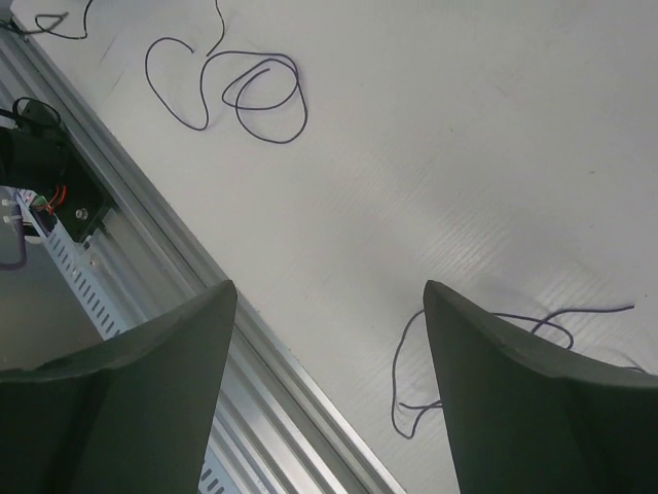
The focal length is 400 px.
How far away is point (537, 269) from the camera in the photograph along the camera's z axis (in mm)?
277

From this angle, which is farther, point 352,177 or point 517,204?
point 352,177

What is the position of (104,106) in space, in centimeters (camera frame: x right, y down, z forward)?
(-26.3, -16.9, 46.2)

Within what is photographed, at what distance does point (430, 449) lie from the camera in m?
0.299

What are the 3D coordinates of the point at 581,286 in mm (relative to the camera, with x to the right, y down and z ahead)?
(168, 23, 266)

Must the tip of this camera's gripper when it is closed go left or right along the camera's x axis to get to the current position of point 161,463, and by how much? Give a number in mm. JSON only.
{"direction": "left", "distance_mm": 37}

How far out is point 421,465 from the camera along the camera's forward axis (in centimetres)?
30.2

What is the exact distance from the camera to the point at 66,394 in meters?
0.058

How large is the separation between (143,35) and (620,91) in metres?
0.459

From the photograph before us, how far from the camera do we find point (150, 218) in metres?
0.423

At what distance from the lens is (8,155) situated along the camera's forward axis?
1.344 feet

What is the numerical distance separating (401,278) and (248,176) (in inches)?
6.79

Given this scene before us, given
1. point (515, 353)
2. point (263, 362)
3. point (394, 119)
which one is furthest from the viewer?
point (263, 362)

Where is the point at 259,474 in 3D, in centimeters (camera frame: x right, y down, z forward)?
(-6.3, 19.7, 35.3)

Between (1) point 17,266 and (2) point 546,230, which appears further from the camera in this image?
(1) point 17,266

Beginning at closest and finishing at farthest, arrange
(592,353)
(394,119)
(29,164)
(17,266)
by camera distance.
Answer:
(592,353) → (394,119) → (29,164) → (17,266)

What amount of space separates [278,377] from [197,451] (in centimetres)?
24.6

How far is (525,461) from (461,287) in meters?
0.230

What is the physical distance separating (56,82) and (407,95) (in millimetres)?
456

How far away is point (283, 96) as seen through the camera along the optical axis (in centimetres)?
36.5

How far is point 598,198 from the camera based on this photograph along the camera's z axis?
26.5 cm

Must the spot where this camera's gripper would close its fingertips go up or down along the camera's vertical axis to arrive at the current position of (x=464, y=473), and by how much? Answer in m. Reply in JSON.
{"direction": "down", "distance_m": 0.043}

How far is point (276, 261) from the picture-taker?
35.9cm

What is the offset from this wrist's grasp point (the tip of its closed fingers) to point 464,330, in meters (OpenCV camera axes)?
(0.037, 0.004, -0.042)

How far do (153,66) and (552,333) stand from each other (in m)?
0.459

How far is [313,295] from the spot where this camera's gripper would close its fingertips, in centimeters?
19.5

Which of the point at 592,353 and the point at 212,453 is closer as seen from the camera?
the point at 592,353
